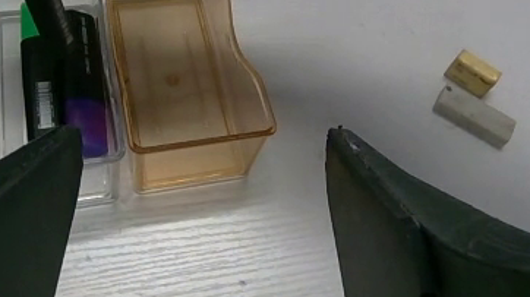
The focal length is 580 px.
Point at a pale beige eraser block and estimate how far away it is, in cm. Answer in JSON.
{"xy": [469, 113], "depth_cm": 40.2}
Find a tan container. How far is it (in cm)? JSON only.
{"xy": [195, 100], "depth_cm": 39.0}
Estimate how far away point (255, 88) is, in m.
0.34
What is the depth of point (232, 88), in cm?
39.1
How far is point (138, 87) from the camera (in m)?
0.39
